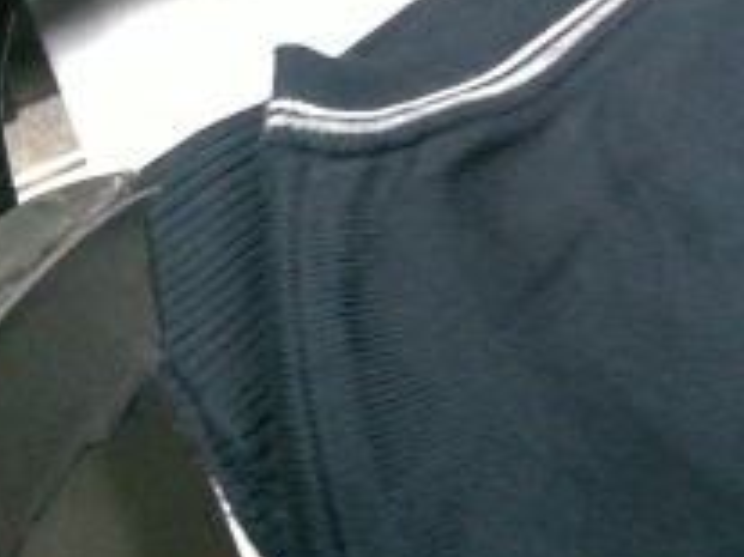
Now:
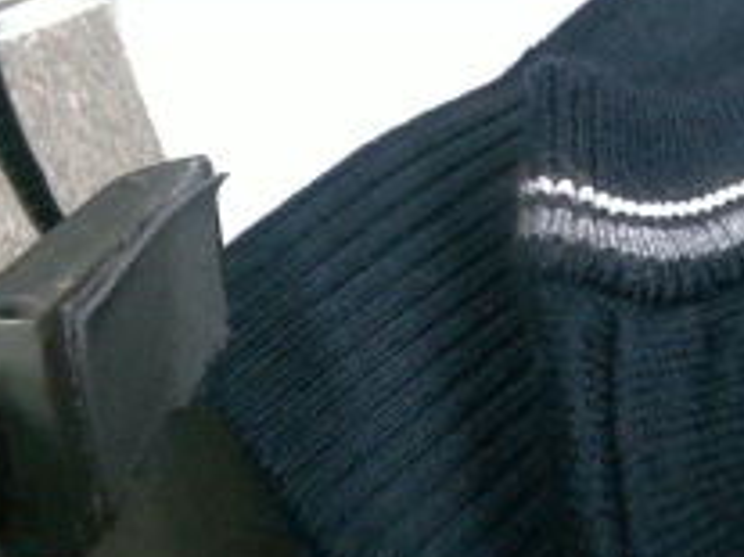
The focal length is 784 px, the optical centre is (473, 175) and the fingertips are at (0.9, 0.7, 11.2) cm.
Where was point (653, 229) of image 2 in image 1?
[339, 123]
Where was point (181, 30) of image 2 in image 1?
[113, 80]
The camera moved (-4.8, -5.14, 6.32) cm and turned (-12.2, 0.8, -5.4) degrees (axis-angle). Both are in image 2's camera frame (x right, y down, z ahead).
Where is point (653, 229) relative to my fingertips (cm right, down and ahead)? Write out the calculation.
Same point in image 1: (339, 123)
Lens distortion: small
With the camera's turn undone = (339, 123) rotated by (12.2, -0.8, 5.4) degrees = (336, -64)
Parallax in x = 336 - 653 = -317 px
Pixels from centre = 336 - 473 = -137 px
Depth = (focal length * move right - pixels from centre * move ahead) / parallax = (784 * (-4.8) - (-137) * 6.32) / (-317) = (-3763.2 - (-865.84)) / (-317) = -2897.36 / (-317) = 9.1 cm
Right of the camera = (x - centre x) * depth / focal length = (653 - 473) * 9.1 / 784 = 2.1 cm
Down from the camera = (y - centre y) * depth / focal length = (229 - 175) * 9.1 / 784 = 0.6 cm
Offset = (right, down, depth) - fingertips = (2.1, 0.6, 9.1) - (0.9, 0.7, 11.2) = (1.2, -0.1, -2.1) cm
Between the fingers? yes
